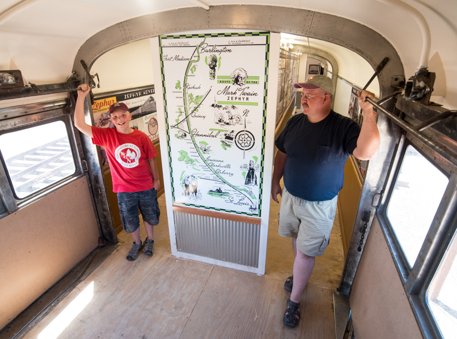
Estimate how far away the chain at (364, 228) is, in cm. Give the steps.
Edges: (367, 210), (358, 251)
Physical size: about 39.5 cm
Apparent size = sqrt((367 - 358)^2 + (251 - 210)^2) = 42 px
Focal length: about 270 px
Depth = focal length * physical size / apparent size = 270 * 39.5 / 42 = 253.9 cm
